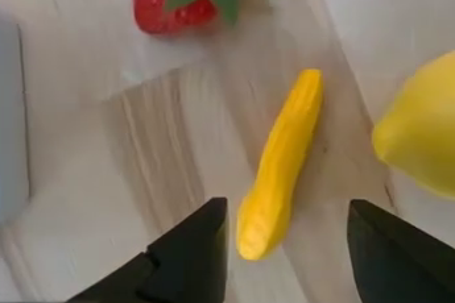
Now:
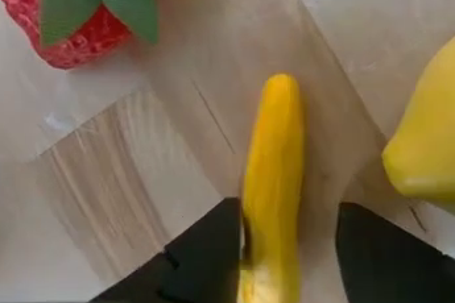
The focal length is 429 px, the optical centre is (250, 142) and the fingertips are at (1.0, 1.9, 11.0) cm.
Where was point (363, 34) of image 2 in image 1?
[369, 51]
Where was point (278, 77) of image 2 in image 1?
[311, 70]
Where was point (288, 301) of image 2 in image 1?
[276, 232]
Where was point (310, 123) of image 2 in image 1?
[323, 107]
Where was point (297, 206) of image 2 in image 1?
[301, 165]
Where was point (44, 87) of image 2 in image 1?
[125, 45]
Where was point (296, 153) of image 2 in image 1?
[310, 125]
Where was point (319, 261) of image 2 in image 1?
[305, 209]
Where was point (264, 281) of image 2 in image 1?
[262, 212]
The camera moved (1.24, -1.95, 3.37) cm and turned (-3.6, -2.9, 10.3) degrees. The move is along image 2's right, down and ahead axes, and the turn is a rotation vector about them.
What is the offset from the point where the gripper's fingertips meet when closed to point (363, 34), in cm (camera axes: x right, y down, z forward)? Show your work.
In image 1: (369, 51)
Lens distortion: small
With the camera's turn undone = (369, 51) rotated by (3.6, 2.9, -10.3) degrees = (374, -2)
Shift in y = -2 - 34 = -36 px
Pixels from centre = -2 - 142 = -144 px
Depth = (focal length * move down - pixels from centre * move ahead) / shift = (429 * (-1.95) - (-144) * 3.37) / (-36) = (-836.55 - (-485.28)) / (-36) = -351.27 / (-36) = 9.8 cm
Right of the camera = (x - centre x) * depth / focal length = (363 - 250) * 9.8 / 429 = 2.6 cm
Down from the camera = (y - centre y) * depth / focal length = (34 - 142) * 9.8 / 429 = -2.5 cm
Offset = (right, down, depth) - fingertips = (2.6, -2.5, 9.8) - (1.0, 1.9, 11.0) = (1.6, -4.4, -1.2) cm
Between the fingers? no
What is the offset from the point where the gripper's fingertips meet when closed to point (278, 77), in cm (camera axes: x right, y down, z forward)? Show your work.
In image 1: (311, 70)
Lens distortion: small
With the camera's turn undone = (311, 70) rotated by (3.6, 2.9, -10.3) degrees = (318, 29)
Shift in y = 29 - 77 = -48 px
Pixels from centre = 29 - 142 = -113 px
Depth = (focal length * move down - pixels from centre * move ahead) / shift = (429 * (-1.95) - (-113) * 3.37) / (-48) = (-836.55 - (-380.81)) / (-48) = -455.74 / (-48) = 9.5 cm
Right of the camera = (x - centre x) * depth / focal length = (278 - 250) * 9.5 / 429 = 0.6 cm
Down from the camera = (y - centre y) * depth / focal length = (77 - 142) * 9.5 / 429 = -1.4 cm
Offset = (right, down, depth) - fingertips = (0.6, -1.4, 9.5) - (1.0, 1.9, 11.0) = (-0.4, -3.3, -1.5) cm
Between the fingers? no
